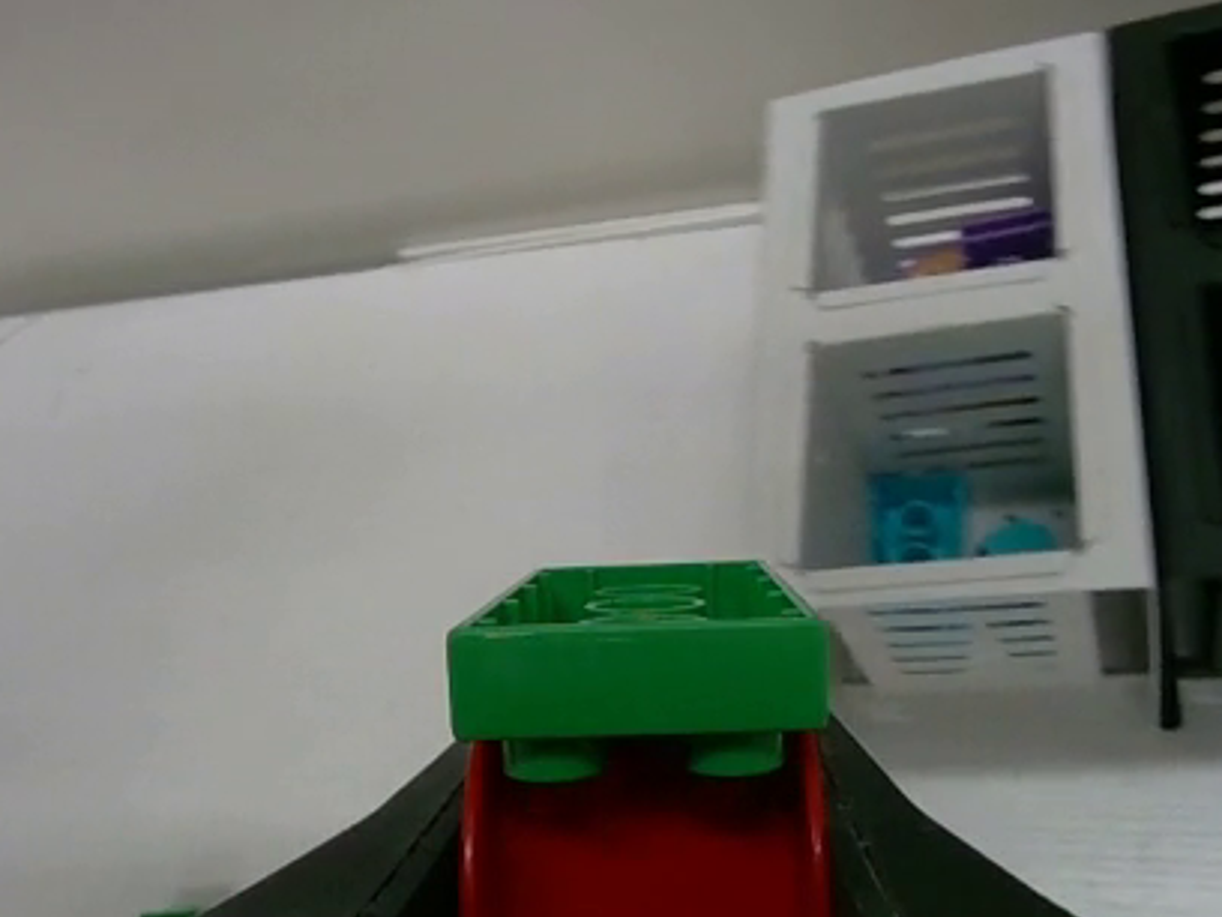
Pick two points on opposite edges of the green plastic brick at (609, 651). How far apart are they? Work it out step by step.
Actual size ~ 3.2 cm
Edges: (447, 657), (827, 644)
Apparent size = sqrt((827 - 447)**2 + (657 - 644)**2) = 380 px
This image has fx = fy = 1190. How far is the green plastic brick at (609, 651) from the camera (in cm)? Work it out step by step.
Depth = focal length * actual size / apparent size = 1190 * 3.2 / 380 = 10.0 cm
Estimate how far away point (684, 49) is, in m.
0.505
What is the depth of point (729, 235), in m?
0.554
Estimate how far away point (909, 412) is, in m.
0.381
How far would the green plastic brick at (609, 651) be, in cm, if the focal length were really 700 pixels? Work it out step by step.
Depth = focal length * actual size / apparent size = 700 * 3.2 / 380 = 5.9 cm
